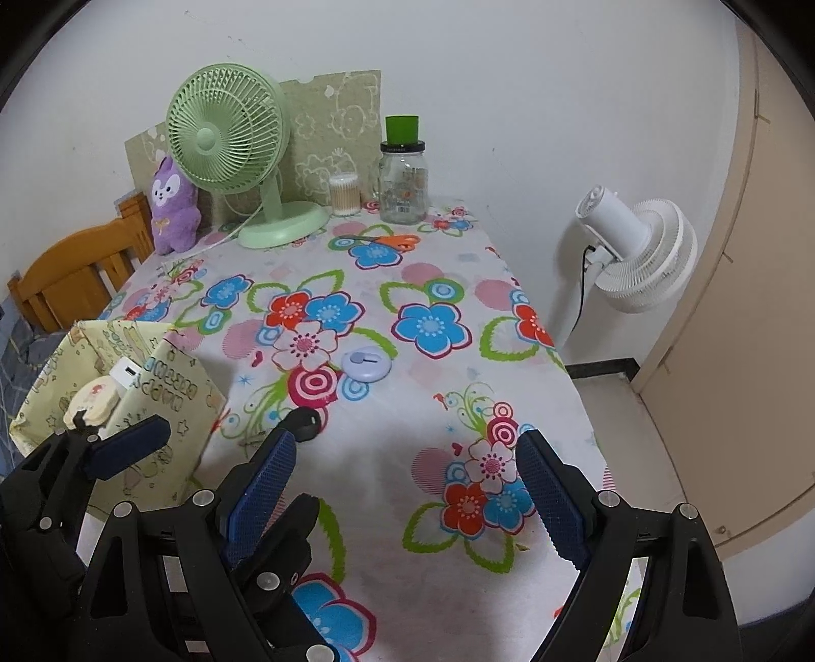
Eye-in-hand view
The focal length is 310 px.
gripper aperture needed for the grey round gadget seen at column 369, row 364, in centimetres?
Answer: 4.3 centimetres
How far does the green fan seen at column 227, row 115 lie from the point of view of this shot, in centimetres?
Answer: 27.4 centimetres
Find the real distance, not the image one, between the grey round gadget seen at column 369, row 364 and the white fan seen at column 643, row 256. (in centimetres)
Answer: 59.0 centimetres
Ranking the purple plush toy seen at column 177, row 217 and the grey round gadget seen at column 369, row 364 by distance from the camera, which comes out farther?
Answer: The purple plush toy
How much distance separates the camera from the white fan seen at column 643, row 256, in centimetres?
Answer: 48.1 centimetres
